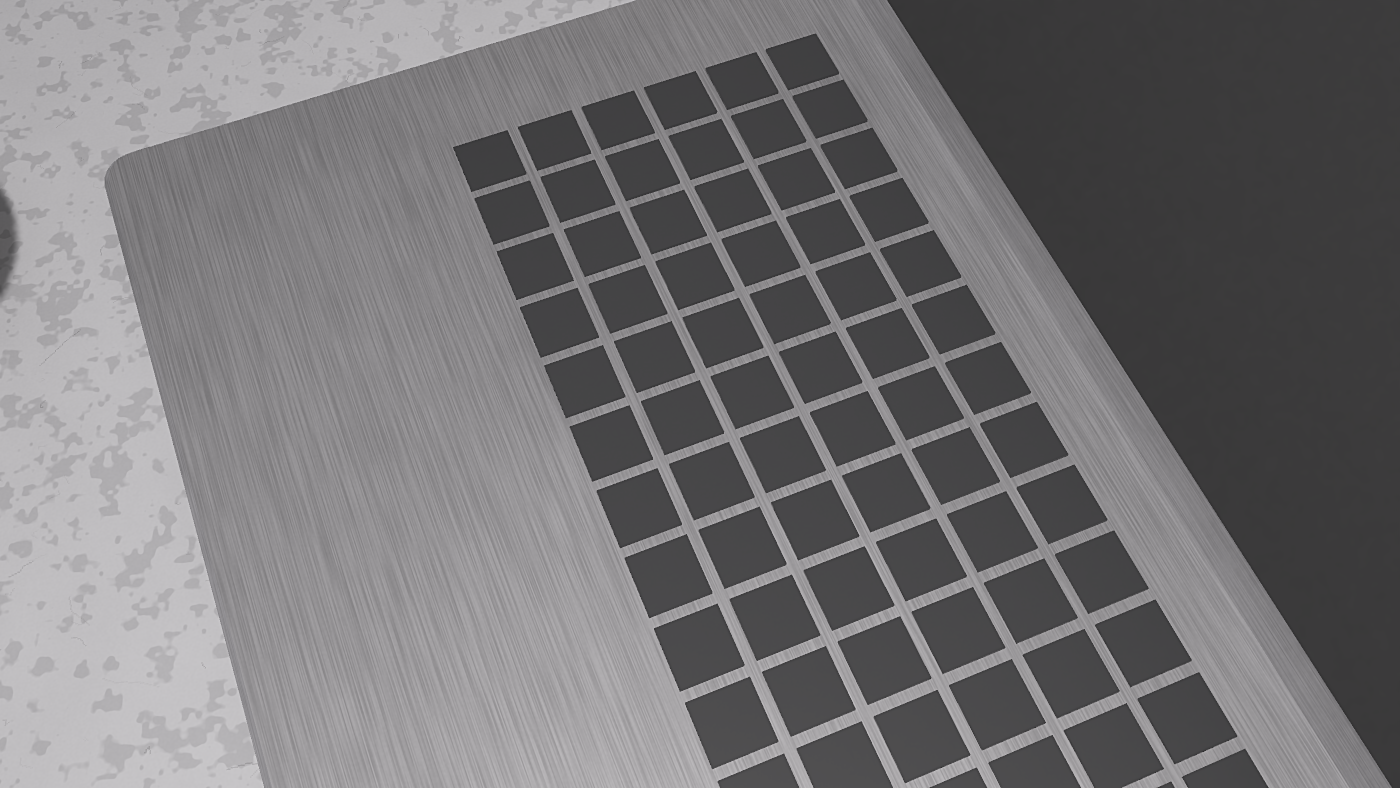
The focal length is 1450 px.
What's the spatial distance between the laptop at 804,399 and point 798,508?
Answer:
3.0 centimeters
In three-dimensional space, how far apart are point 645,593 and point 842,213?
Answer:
12.1 centimeters
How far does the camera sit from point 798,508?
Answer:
35.0 centimeters
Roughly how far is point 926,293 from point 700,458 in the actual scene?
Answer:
7.7 centimeters
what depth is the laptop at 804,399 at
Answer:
36.4 centimeters
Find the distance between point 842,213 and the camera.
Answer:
39.2 centimeters
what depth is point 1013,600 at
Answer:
33.8 centimeters
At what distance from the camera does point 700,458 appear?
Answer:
35.6 centimeters
